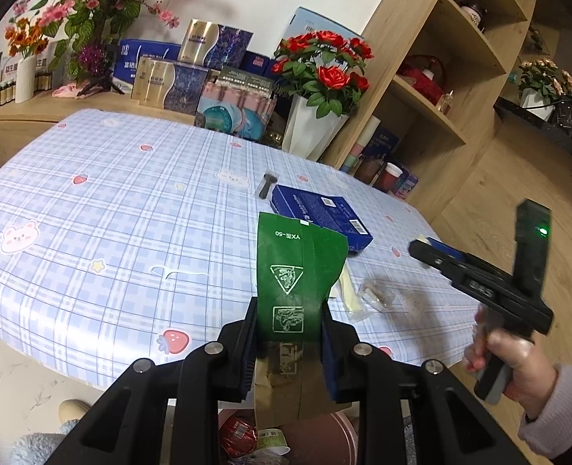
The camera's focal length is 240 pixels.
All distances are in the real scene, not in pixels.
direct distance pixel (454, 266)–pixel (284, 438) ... 54.0 cm
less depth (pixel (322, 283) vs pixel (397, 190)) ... pixel (322, 283)
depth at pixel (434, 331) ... 34.9 cm
